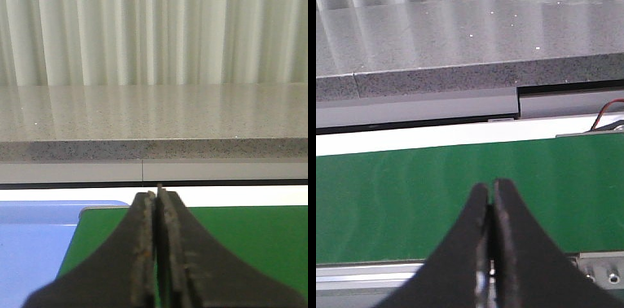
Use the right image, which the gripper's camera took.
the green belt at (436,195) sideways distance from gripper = 4.8 cm to the left.
